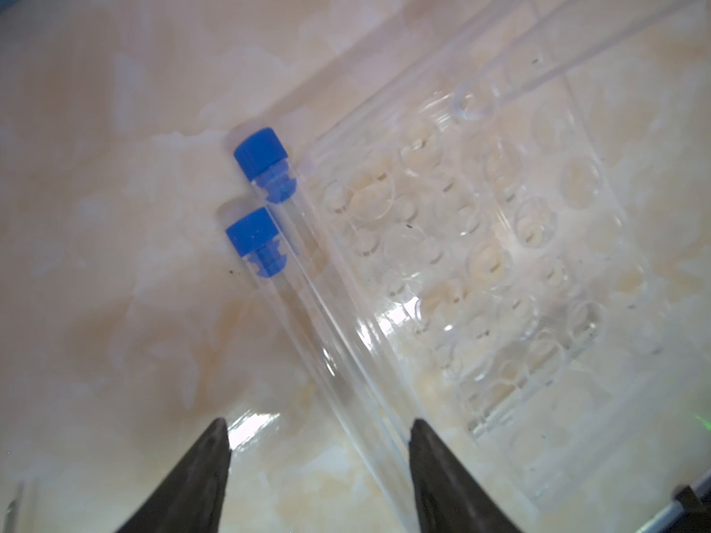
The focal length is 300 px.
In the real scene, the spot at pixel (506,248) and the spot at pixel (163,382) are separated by 14.5cm, point to point.
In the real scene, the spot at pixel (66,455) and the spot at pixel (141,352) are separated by 4.4cm, point to point.
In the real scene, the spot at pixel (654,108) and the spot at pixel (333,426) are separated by 18.8cm, point to point.
